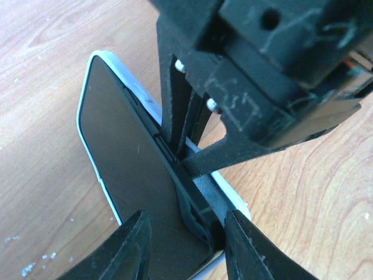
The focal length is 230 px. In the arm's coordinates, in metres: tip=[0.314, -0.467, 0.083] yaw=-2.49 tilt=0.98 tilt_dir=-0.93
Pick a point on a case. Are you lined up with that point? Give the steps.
Case: at (230, 195)
Spot straight below the gripper: (187, 224)
Offset right in the picture ≈ 0.019 m
Offset up in the picture ≈ 0.012 m
Picture right, in the arm's axes = (cos(yaw), sin(yaw)) = (cos(-2.49), sin(-2.49)) = (-0.795, -0.606)
Picture up, in the arm's axes = (-sin(yaw), cos(yaw)) = (0.606, -0.795)
Move = offset right × picture right + offset up × picture up = 0.019 × (-0.795, -0.606) + 0.012 × (0.606, -0.795) = (-0.008, -0.021) m
Goal = tip + move = (0.314, -0.467) + (-0.008, -0.021) = (0.306, -0.488) m
Length of the move = √((-0.008)² + (-0.021)²) = 0.022 m
Lined up (within 0.02 m)? 0.022 ≥ 0.02, so no
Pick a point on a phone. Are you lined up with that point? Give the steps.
Phone: at (128, 169)
Spot straight below the gripper: (187, 224)
Offset right in the picture ≈ -0.033 m
Offset up in the picture ≈ 0.035 m
Picture right, in the arm's axes = (cos(yaw), sin(yaw)) = (cos(-2.49), sin(-2.49)) = (-0.795, -0.606)
Picture up, in the arm's axes = (-sin(yaw), cos(yaw)) = (0.606, -0.795)
Move = offset right × picture right + offset up × picture up = -0.033 × (-0.795, -0.606) + 0.035 × (0.606, -0.795) = (0.047, -0.008) m
Goal = tip + move = (0.314, -0.467) + (0.047, -0.008) = (0.361, -0.475) m
Length of the move = √(0.047² + (-0.008)²) = 0.048 m
Lined up (within 0.02 m)? 0.048 ≥ 0.02, so no
